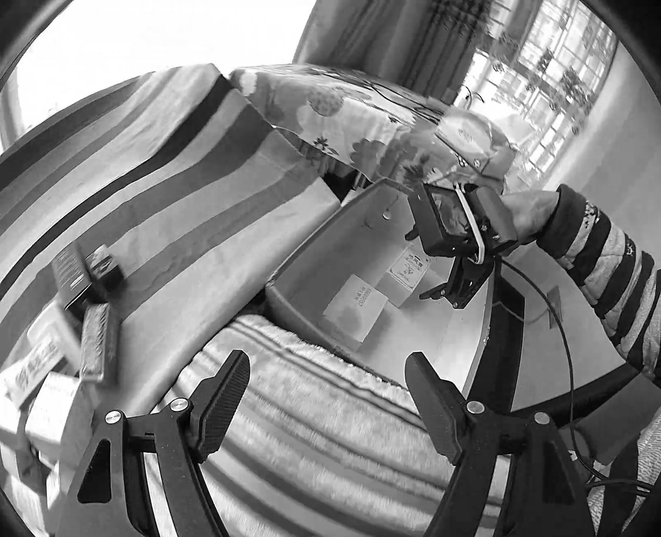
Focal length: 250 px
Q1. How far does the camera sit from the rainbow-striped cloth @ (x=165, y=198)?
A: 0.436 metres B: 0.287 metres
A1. B: 0.287 metres

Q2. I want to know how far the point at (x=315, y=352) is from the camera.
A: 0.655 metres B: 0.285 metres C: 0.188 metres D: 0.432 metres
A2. C: 0.188 metres

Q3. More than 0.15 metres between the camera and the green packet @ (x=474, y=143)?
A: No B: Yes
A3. B: Yes

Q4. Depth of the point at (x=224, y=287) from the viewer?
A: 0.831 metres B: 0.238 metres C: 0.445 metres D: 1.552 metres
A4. B: 0.238 metres

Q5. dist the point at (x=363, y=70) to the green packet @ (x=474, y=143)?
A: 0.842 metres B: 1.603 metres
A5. A: 0.842 metres

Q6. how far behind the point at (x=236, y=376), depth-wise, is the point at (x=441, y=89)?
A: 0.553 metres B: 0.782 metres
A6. B: 0.782 metres

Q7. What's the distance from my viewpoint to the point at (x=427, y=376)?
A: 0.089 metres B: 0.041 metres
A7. A: 0.089 metres

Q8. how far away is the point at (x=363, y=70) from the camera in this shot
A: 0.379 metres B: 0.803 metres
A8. B: 0.803 metres

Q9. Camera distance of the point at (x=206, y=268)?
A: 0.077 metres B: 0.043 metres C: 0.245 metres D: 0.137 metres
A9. C: 0.245 metres

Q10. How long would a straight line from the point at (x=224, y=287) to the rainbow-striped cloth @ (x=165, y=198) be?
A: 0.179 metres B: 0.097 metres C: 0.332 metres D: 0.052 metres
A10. A: 0.179 metres

